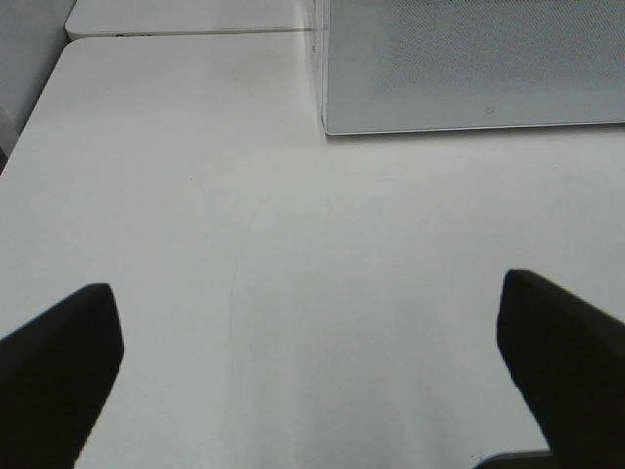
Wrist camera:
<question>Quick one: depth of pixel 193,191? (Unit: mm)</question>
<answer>494</answer>
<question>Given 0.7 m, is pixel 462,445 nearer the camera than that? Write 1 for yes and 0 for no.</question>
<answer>1</answer>
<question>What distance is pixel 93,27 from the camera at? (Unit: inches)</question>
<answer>27.3</answer>
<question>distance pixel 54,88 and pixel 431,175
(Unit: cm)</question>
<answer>47.3</answer>
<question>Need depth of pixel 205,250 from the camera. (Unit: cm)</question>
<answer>44.6</answer>
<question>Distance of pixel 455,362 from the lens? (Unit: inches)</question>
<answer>14.8</answer>
